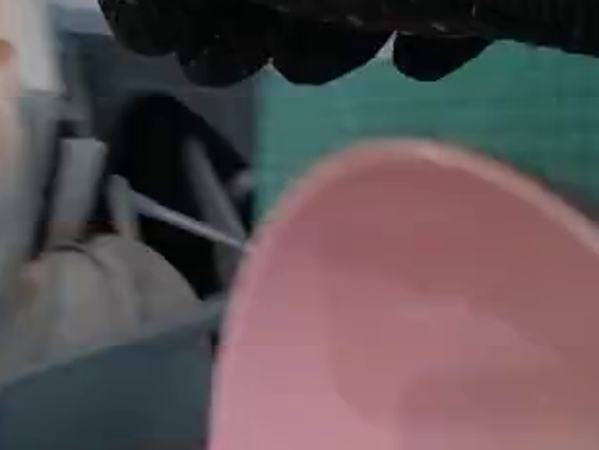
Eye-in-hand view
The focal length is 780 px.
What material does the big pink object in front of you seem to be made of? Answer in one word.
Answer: Plastic
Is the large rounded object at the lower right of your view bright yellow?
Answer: No, it is pink.
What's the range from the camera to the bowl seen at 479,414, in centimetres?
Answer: 18.2 centimetres.
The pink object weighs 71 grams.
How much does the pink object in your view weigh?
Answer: 71 grams
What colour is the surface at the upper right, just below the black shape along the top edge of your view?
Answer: It is green.
